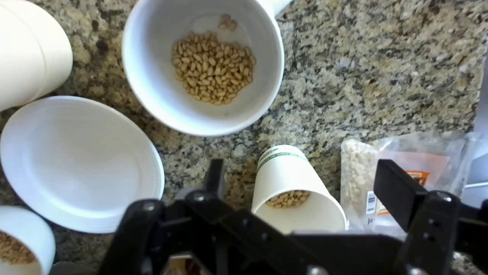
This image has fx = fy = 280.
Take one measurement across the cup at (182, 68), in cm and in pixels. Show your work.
Physical size ~ 11.9 cm
Opposite edges: (124, 68), (283, 68)
Apparent size = 283 - 124 = 159 px
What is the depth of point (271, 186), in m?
0.246
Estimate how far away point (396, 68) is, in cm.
29.8
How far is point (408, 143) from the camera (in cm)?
33.3
